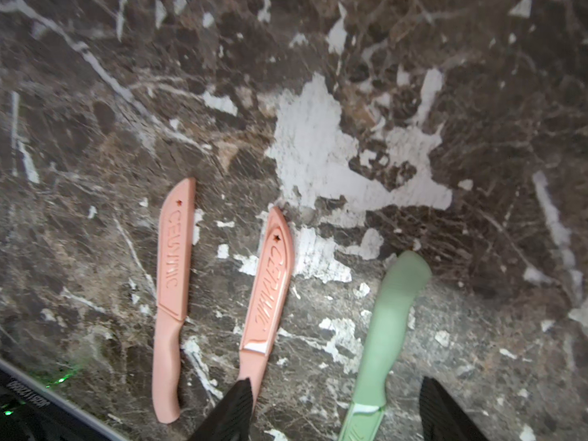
Input: which direction should the robot hand go, and how much, to face the sage green fruit knife straight on
Output: 3.6 cm right, 1.3 cm up
Input: Going 2.6 cm along the direction the fingers point: short of the sage green fruit knife still? Answer yes or no.
Output: Yes
